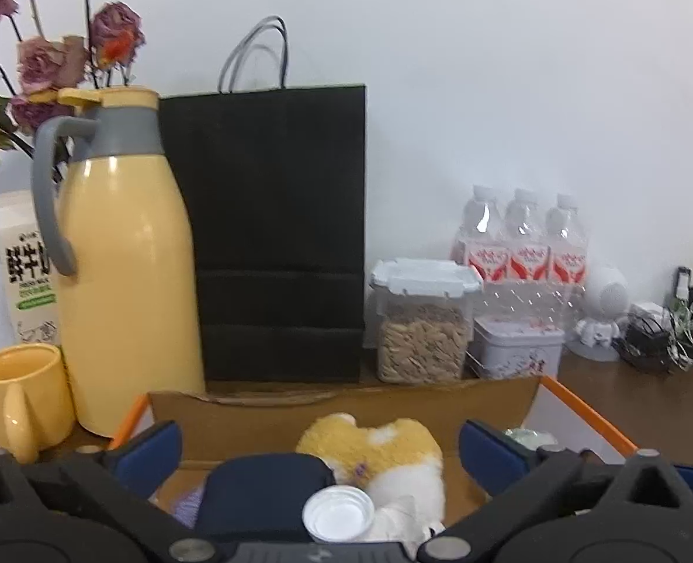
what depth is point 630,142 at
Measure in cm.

55.4 centimetres

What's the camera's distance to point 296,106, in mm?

429 millimetres

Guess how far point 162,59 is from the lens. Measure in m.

0.505 metres

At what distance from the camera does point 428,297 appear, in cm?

45.5 centimetres

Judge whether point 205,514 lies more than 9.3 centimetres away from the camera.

Yep

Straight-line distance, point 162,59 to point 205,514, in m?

0.562 metres

